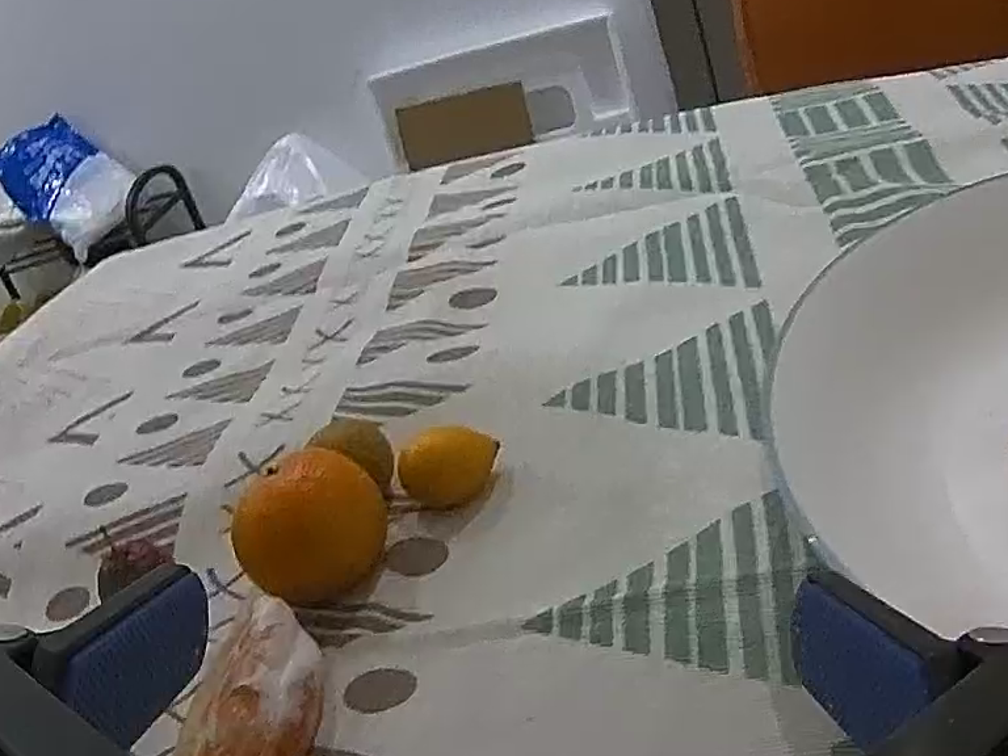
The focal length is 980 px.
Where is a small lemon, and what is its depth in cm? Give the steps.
Pixel: (448, 462)
Endpoints: (398, 467), (494, 467)
Size in pixels = 494 - 398 = 96 px
Real size ≈ 2.8 cm
Distance = focal length · real size / size in pixels = 980 · 2.8 / 96 = 28.6 cm
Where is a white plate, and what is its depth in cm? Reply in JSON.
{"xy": [922, 349], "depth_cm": 24.4}
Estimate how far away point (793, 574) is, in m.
0.217
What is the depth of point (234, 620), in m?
0.270
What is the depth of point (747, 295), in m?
0.326
